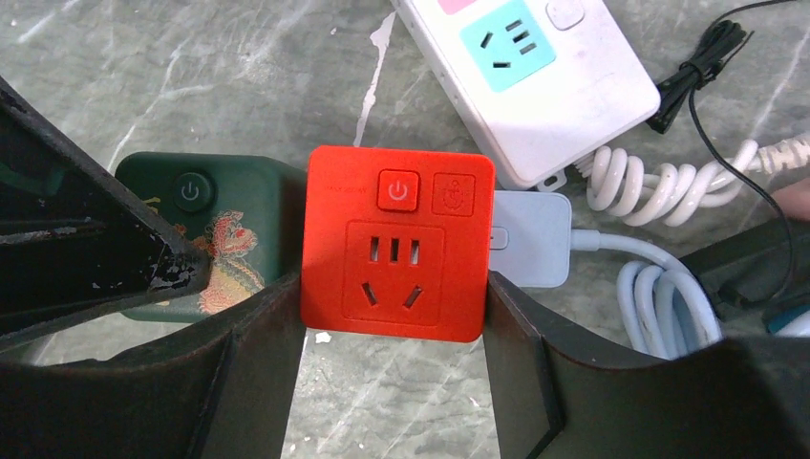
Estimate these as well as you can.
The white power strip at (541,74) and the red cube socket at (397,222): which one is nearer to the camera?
The red cube socket, by the look of it.

